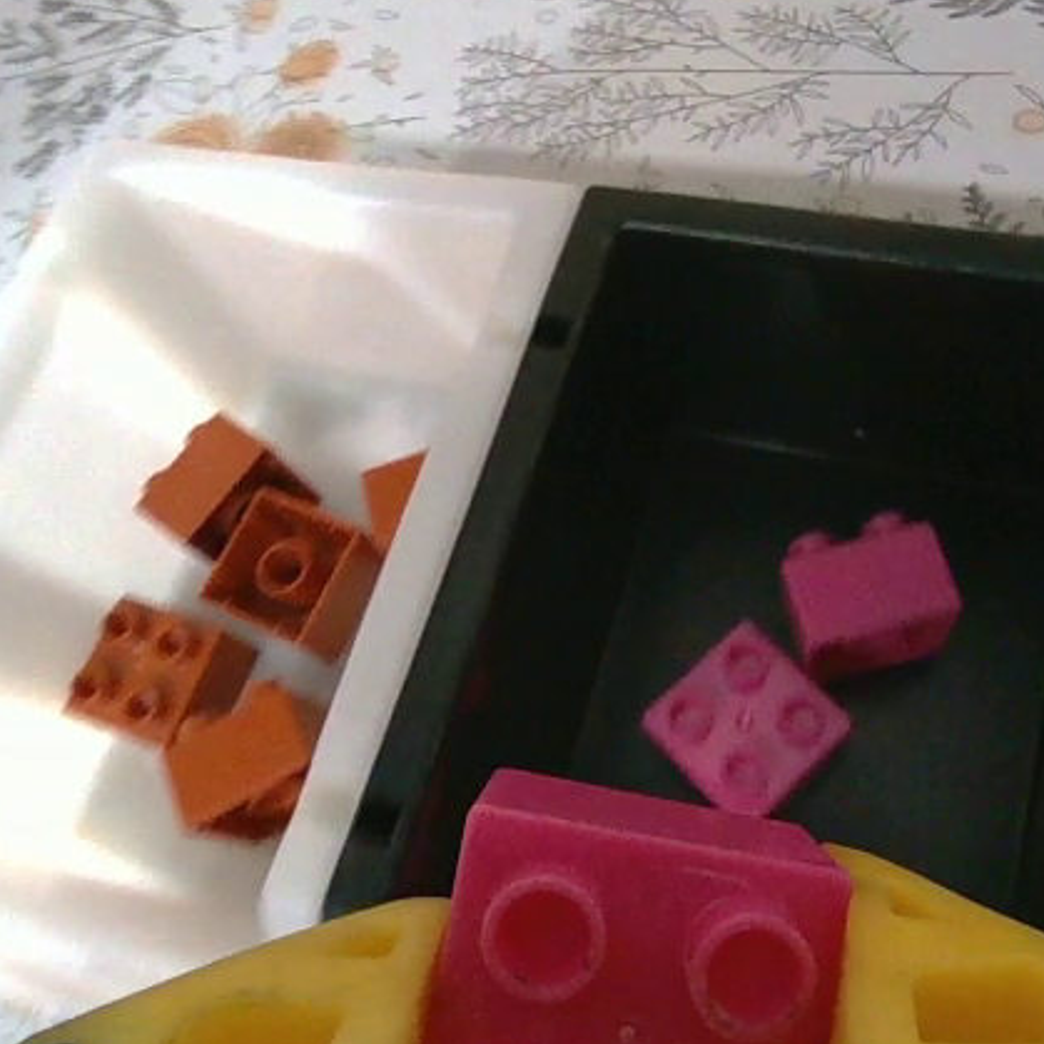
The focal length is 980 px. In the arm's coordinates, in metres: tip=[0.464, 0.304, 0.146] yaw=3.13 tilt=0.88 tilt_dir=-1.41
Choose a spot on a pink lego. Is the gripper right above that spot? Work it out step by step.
Pink lego: pixel (626, 958)
Where the gripper would land: (610, 930)
Gap right in the image ≈ 0.005 m
Gap up in the image ≈ -0.003 m
Image right, in the arm's axes = (cos(yaw), sin(yaw)) = (cos(3.13), sin(3.13)) = (-1.000, 0.012)
Image up, in the arm's axes = (-sin(yaw), cos(yaw)) = (-0.012, -1.000)
Move = gap right · image right + gap up · image up = 0.005 · (-1.000, 0.012) + (-0.003) · (-0.012, -1.000) = (-0.005, 0.003) m
Goal = tip + move = (0.464, 0.304) + (-0.005, 0.003) = (0.459, 0.307) m
Distance to move = √((-0.005)² + 0.003²) = 0.006 m
Lined up (within 0.02 m)? 0.006 < 0.02, so yes
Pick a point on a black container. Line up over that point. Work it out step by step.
Black container: pixel (990, 786)
Where the gripper would land: (610, 930)
Gap right in the image ≈ 0.059 m
Gap up in the image ≈ 0.034 m
Image right, in the arm's axes = (cos(yaw), sin(yaw)) = (cos(3.13), sin(3.13)) = (-1.000, 0.012)
Image up, in the arm's axes = (-sin(yaw), cos(yaw)) = (-0.012, -1.000)
Move = gap right · image right + gap up · image up = 0.059 · (-1.000, 0.012) + 0.034 · (-0.012, -1.000) = (-0.059, -0.033) m
Goal = tip + move = (0.464, 0.304) + (-0.059, -0.033) = (0.405, 0.271) m
Distance to move = √((-0.059)² + (-0.033)²) = 0.068 m
Lined up already (within 0.02 m)? 0.068 ≥ 0.02, so no
